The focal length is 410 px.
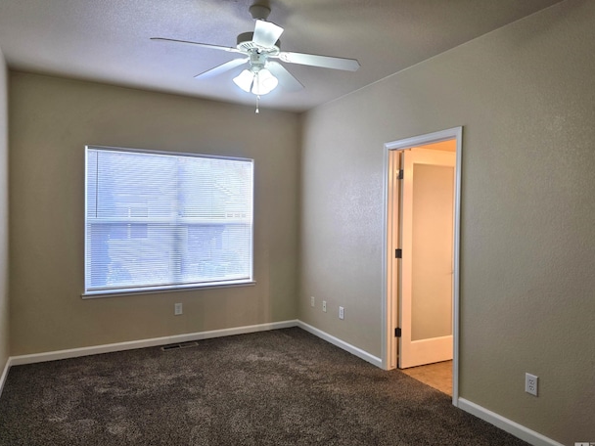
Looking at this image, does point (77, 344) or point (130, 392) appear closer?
point (130, 392)

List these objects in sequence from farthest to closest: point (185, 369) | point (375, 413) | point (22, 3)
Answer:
point (185, 369) > point (375, 413) > point (22, 3)

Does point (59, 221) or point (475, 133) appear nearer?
point (475, 133)

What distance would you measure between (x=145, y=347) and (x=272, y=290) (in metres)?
1.54

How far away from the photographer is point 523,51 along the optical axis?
8.28 feet

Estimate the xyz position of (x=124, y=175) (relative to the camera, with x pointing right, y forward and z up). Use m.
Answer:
(-1.75, 4.15, 0.48)

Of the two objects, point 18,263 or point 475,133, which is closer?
point 475,133

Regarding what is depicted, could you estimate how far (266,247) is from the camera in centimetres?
494

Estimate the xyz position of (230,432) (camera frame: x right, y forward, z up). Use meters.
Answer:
(-0.42, 2.59, -1.32)

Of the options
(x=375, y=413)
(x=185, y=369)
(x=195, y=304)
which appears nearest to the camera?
(x=375, y=413)

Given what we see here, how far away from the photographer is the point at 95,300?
4023 mm

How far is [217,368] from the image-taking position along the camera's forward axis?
368cm

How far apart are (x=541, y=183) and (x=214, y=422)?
256 centimetres

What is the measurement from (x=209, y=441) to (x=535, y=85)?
2.93m

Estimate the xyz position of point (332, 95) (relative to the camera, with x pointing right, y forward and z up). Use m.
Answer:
(0.36, 4.23, 1.33)

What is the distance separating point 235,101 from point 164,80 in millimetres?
899

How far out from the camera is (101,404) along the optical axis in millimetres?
2964

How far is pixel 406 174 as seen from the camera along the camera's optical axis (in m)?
3.72

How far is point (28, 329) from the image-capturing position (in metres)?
3.76

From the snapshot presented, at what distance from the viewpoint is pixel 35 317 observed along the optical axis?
12.4ft

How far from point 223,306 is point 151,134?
2.04m

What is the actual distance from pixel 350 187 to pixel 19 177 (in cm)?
309

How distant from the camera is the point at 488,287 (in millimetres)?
2760
